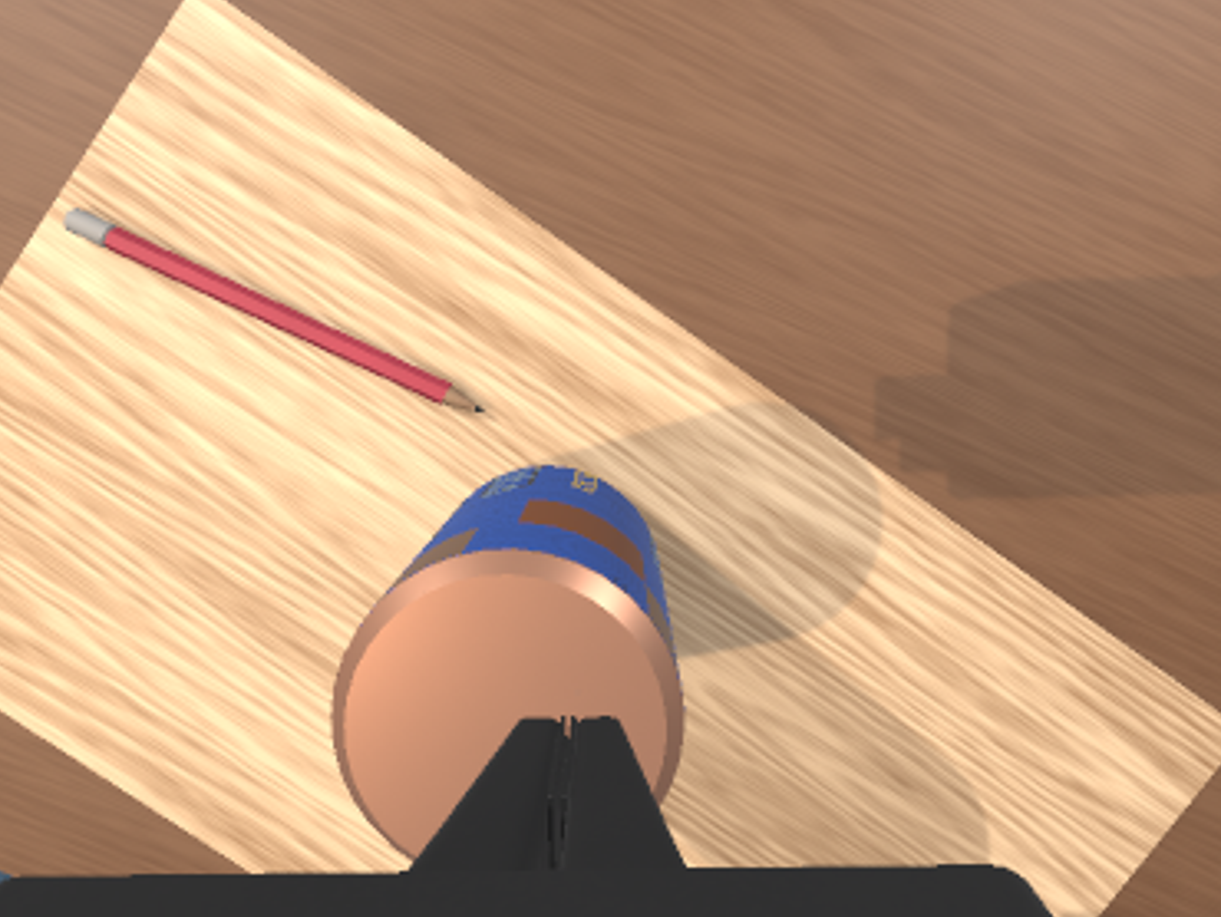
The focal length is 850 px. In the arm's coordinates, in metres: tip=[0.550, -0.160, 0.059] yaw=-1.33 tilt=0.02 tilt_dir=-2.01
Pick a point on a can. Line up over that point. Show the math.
Can: pixel (506, 648)
Where the gripper would land: (581, 657)
Offset right in the image ≈ -0.015 m
Offset up in the image ≈ 0.002 m
Image right, in the arm's axes = (cos(yaw), sin(yaw)) = (cos(-1.33), sin(-1.33)) = (0.238, -0.971)
Image up, in the arm's axes = (-sin(yaw), cos(yaw)) = (0.971, 0.238)
Move = offset right · image right + offset up · image up = -0.015 · (0.238, -0.971) + 0.002 · (0.971, 0.238) = (-0.002, 0.015) m
New position = tip + move = (0.550, -0.160) + (-0.002, 0.015) = (0.548, -0.145) m
Distance to move = √((-0.002)² + 0.015²) = 0.015 m
Lined up before moving (within 0.02 m)? 0.015 < 0.02, so yes
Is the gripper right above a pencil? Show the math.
Pencil: pixel (265, 308)
Where the gripper would land: (581, 657)
Offset right in the image ≈ -0.101 m
Offset up in the image ≈ 0.073 m
Image right, in the arm's axes = (cos(yaw), sin(yaw)) = (cos(-1.33), sin(-1.33)) = (0.238, -0.971)
Image up, in the arm's axes = (-sin(yaw), cos(yaw)) = (0.971, 0.238)
Move = offset right · image right + offset up · image up = -0.101 · (0.238, -0.971) + 0.073 · (0.971, 0.238) = (0.047, 0.115) m
New position = tip + move = (0.550, -0.160) + (0.047, 0.115) = (0.597, -0.045) m
Distance to move = √(0.047² + 0.115²) = 0.124 m
Lined up (within 0.02 m)? 0.124 ≥ 0.02, so no
